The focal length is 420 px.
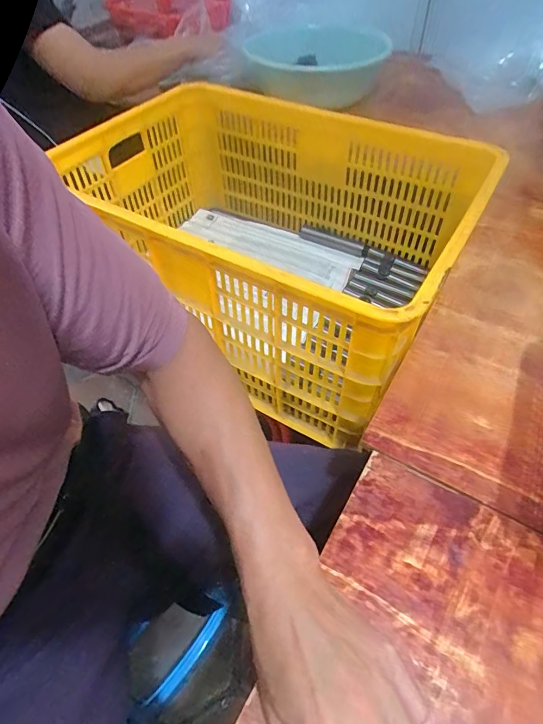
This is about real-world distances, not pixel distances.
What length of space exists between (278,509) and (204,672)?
2.398 feet

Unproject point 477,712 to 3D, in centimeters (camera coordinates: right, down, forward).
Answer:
(13.7, 23.3, 27.7)

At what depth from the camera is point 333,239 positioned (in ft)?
2.765

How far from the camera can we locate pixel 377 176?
28.31 inches

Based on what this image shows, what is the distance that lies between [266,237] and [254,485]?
0.694m

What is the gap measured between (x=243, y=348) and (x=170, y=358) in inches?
9.41

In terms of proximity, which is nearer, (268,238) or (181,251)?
(181,251)

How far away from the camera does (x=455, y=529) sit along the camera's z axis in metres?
0.351

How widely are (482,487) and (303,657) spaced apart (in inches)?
8.63

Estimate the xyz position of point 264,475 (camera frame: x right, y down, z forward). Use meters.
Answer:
(-0.006, 0.090, 0.331)

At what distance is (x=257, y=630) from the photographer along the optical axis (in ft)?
0.881

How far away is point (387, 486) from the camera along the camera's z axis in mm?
374

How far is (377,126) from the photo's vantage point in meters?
0.639

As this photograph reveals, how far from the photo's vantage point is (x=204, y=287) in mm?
539

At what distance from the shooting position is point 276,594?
0.274 m

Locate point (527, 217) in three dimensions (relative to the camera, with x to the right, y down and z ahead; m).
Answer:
(0.368, -0.208, 0.599)

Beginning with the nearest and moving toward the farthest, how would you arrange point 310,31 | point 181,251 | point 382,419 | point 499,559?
point 499,559 → point 382,419 → point 181,251 → point 310,31

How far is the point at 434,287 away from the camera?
0.420 m

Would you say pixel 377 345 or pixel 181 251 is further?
pixel 181 251

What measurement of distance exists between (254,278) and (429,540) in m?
0.314

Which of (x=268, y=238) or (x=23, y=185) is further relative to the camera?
(x=268, y=238)

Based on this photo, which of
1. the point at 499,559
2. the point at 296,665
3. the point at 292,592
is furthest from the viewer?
the point at 499,559

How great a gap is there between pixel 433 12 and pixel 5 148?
1097mm
